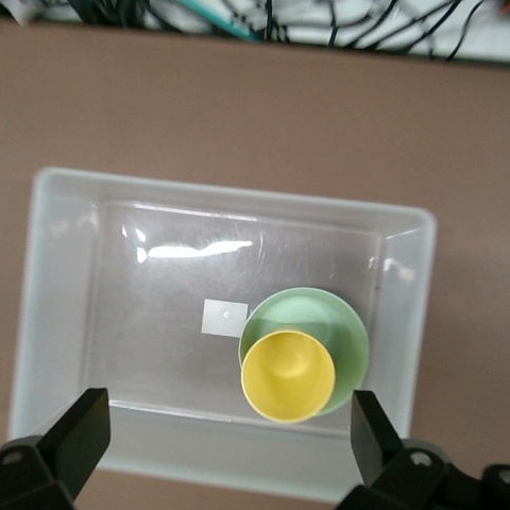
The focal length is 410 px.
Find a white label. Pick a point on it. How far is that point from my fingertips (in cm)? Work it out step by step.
Where the fingertips would meet: at (230, 415), depth ≈ 16.4 cm
White label: at (225, 317), depth ≈ 42.8 cm
Forward = object depth − fingertip depth = 42.8 − 16.4 = 26.4 cm
Right of the fingertips ≈ -2.1 cm
Down from the fingertips ≈ -0.3 cm
Distance = √(forward² + right² + down²) = √(26.4² + (-2.1)² + (-0.3)²) = 26.5 cm
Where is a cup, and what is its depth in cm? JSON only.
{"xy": [287, 374], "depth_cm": 37.4}
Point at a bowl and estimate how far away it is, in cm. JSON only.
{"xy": [343, 329], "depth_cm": 40.5}
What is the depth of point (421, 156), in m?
0.41
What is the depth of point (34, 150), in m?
0.43
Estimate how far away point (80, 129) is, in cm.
42.7
